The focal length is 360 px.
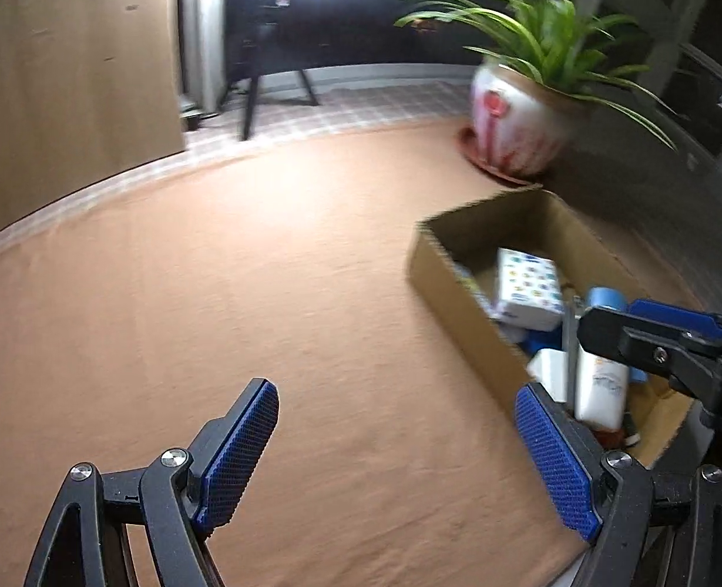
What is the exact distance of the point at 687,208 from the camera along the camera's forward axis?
518 mm

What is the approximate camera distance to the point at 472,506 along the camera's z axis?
8.32 inches

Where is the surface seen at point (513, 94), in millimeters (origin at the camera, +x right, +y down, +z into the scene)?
(166, -222, 333)

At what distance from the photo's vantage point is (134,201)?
1.142ft

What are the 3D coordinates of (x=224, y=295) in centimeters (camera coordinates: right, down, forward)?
(-11.6, 0.2, 29.3)

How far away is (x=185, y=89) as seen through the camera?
45.7 centimetres

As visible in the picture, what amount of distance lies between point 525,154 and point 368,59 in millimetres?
388

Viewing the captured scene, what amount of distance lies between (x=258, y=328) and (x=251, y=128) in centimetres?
29.8

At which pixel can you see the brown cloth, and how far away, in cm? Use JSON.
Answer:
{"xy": [220, 294], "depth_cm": 29.3}

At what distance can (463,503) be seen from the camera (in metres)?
0.213

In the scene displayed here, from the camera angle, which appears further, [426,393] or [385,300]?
[385,300]

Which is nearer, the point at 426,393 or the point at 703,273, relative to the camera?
the point at 426,393

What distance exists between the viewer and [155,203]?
34.8 centimetres

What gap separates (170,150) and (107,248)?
0.554 feet

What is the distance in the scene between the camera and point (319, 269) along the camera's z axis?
319mm

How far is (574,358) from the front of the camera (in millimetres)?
238

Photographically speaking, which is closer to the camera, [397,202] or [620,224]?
[397,202]

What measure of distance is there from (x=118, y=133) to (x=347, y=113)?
33.4 cm
